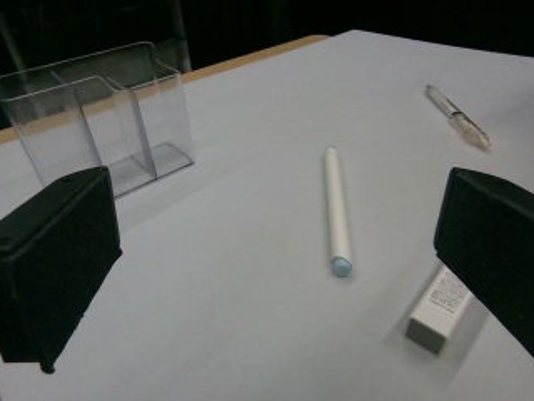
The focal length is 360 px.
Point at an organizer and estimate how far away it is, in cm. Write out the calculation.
Location: (94, 106)
Edge pixels: (23, 144), (184, 105)
Apparent size = √((184 − 23)² + (144 − 105)²) = 166 px
True size ≈ 12.3 cm
Depth = focal length × true size ÷ apparent size = 360 × 12.3 ÷ 166 = 26.7 cm
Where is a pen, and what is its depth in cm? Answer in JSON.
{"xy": [471, 132], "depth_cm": 34.3}
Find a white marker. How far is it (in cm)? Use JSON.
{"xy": [341, 263], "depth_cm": 22.1}
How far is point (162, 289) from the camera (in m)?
0.23
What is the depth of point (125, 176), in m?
0.31
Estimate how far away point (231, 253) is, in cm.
24.7
